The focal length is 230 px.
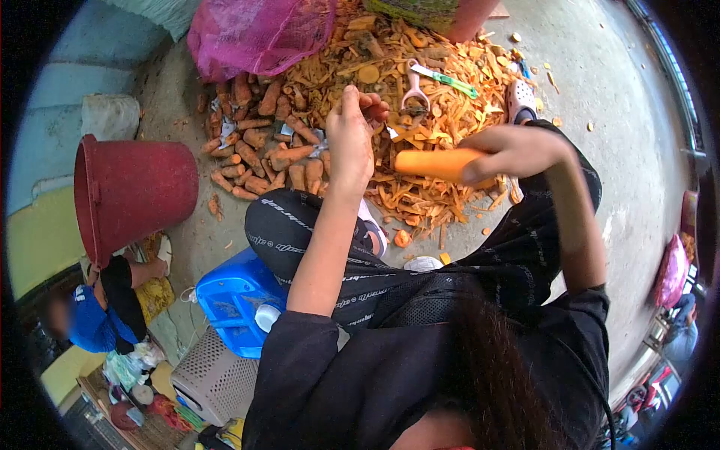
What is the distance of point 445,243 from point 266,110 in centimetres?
69.6

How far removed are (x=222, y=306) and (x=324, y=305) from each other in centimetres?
39.5

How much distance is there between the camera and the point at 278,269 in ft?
1.050

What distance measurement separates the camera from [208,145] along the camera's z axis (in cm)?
66.4

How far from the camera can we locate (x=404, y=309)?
32.8cm

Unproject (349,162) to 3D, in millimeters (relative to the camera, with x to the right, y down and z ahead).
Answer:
(-13, -67, 240)

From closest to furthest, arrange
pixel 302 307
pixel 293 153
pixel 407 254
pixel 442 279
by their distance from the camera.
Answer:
1. pixel 302 307
2. pixel 442 279
3. pixel 293 153
4. pixel 407 254

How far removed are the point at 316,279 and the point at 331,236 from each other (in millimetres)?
61

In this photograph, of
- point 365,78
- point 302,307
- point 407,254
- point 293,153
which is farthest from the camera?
point 407,254

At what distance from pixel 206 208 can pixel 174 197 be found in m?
0.155

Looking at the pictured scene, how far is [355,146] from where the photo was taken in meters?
0.236

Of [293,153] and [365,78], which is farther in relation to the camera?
[293,153]

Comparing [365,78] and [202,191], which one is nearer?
[365,78]

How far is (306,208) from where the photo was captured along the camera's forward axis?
14.13 inches

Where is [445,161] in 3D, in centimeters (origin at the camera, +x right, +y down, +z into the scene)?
(9.1, -7.0, 23.2)

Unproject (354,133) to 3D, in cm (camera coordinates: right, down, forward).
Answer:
(-0.8, -9.8, 23.2)

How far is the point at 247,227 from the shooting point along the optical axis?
0.318m

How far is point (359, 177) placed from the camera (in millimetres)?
253

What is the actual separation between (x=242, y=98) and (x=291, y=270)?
1.935 ft

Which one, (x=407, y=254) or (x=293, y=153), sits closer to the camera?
(x=293, y=153)

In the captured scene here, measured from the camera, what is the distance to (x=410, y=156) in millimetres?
249

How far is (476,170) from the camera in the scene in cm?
19.6

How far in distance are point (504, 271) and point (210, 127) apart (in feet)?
3.233
